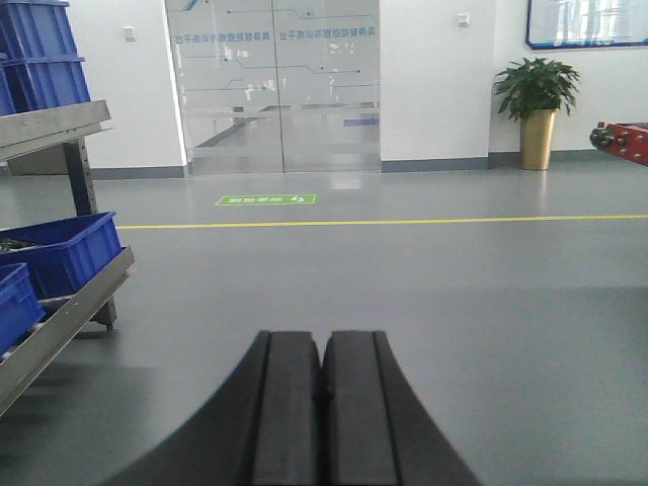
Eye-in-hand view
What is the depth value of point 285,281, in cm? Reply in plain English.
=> Point 285,281 appears at a camera distance of 235.1 cm.
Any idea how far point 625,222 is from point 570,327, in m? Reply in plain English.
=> Point 570,327 lies at a distance from point 625,222 of about 1.421 m.
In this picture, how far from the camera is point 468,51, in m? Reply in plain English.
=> The z-distance from the camera to point 468,51 is 4.169 m.
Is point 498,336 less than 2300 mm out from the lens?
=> yes
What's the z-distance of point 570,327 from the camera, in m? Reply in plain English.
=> From the viewpoint of this photo, point 570,327 is 1.873 m away.
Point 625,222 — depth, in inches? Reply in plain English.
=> The z-distance from the camera to point 625,222 is 115.6 in.
